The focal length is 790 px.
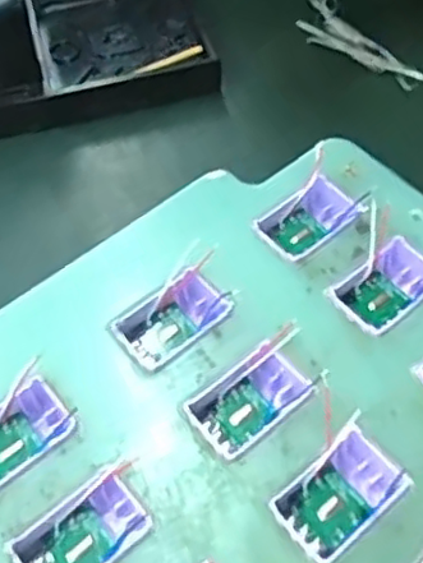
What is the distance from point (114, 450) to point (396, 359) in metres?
0.081

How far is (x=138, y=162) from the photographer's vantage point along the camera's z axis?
0.315 m

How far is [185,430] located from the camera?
21.2 cm

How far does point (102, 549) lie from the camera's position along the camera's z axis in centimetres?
20.3

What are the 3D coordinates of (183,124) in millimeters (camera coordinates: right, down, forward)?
(-11, -64, 315)

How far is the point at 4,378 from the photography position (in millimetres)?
218

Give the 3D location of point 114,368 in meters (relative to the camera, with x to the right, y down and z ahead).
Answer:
(-0.027, 0.024, 0.221)

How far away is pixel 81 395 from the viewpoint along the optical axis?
21.6 cm

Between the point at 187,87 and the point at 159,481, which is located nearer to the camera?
the point at 159,481

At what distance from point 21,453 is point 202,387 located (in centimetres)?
5.2

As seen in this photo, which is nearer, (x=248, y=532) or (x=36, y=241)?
(x=248, y=532)

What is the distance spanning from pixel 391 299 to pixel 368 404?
0.131 ft

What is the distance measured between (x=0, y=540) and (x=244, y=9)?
23.9cm

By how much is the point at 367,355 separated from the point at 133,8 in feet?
0.630

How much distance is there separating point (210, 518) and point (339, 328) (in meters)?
0.064

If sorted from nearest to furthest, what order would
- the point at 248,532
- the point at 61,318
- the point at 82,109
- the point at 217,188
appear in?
the point at 248,532, the point at 61,318, the point at 217,188, the point at 82,109

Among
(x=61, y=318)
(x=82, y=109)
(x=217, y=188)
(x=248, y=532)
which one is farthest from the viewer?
(x=82, y=109)

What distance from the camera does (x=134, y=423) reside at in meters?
0.212

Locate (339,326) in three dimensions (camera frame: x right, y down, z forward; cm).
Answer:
(3.6, 1.2, 22.9)

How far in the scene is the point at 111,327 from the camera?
0.744ft

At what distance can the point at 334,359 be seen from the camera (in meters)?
0.223

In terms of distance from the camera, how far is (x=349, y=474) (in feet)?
0.726

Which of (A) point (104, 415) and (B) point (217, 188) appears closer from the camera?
(A) point (104, 415)
